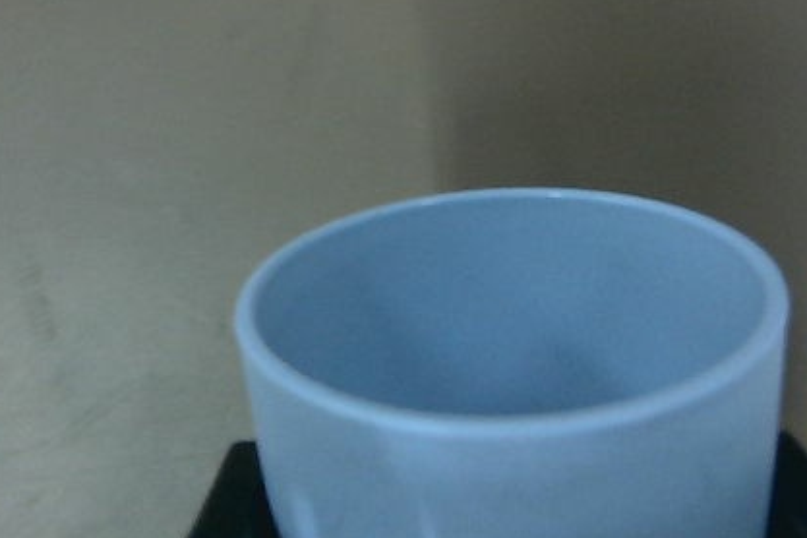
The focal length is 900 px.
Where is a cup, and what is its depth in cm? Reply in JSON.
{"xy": [517, 386], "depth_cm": 16.9}
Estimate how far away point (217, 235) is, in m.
0.20
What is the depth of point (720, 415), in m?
0.12
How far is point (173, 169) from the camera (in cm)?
19.9
